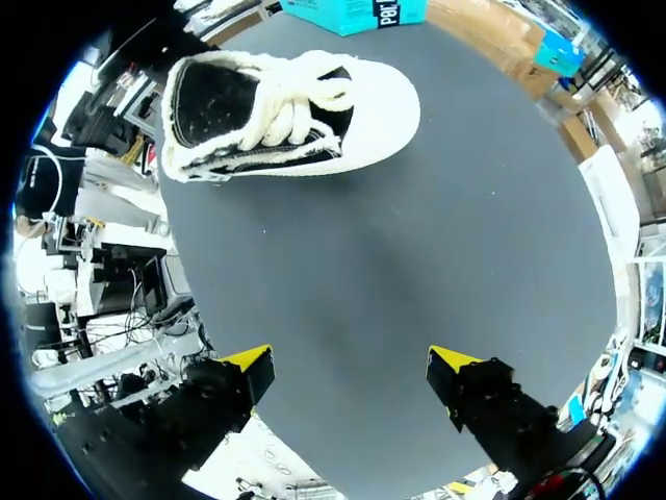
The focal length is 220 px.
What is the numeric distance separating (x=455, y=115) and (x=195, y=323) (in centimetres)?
128.0

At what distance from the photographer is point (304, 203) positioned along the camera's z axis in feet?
0.81

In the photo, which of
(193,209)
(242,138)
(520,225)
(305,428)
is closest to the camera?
(242,138)

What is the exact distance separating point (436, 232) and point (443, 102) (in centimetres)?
20.5

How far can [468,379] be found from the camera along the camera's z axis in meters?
0.06

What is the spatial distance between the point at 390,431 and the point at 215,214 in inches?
15.09

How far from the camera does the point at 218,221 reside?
259 millimetres

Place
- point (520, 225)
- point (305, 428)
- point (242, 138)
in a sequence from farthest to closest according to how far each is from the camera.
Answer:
point (305, 428) → point (520, 225) → point (242, 138)

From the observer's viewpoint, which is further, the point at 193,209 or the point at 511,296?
the point at 193,209

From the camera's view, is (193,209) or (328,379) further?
(193,209)

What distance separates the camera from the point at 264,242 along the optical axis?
250 millimetres

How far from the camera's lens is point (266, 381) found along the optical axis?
0.09 metres

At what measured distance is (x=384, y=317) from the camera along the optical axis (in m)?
0.23

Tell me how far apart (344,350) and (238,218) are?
0.692 ft

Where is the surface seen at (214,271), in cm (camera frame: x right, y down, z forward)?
(-17.8, 0.8, 25.8)

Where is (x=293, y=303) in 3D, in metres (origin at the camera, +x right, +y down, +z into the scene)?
(-0.061, 0.044, 0.245)

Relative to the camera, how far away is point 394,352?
0.23 meters

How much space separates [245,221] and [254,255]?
0.05m

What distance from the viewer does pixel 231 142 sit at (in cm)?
10.6

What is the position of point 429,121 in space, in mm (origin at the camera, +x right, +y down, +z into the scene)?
(111, -193, 232)

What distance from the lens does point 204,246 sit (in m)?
0.26

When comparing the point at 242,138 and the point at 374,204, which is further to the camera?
the point at 374,204

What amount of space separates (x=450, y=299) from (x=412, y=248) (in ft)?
0.24
